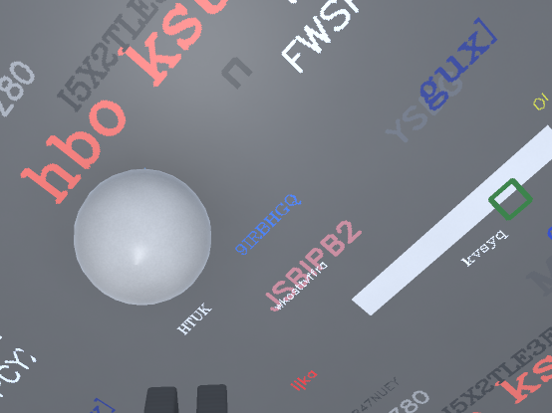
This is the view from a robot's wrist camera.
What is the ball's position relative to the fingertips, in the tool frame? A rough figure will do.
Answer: 0.02 m left, 0.01 m up and 0.08 m forward in the hand's frame.
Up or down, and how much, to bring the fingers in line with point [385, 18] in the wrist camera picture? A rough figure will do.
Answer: Go 0.08 m up.
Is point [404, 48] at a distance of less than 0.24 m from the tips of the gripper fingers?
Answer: Yes
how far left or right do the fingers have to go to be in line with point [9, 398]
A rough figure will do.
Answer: Roughly 0.11 m left.
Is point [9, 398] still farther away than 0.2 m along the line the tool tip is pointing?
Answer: No
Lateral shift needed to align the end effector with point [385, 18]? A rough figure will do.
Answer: For point [385, 18]: 0.08 m right.
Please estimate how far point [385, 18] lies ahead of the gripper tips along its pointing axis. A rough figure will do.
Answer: Something like 0.14 m.
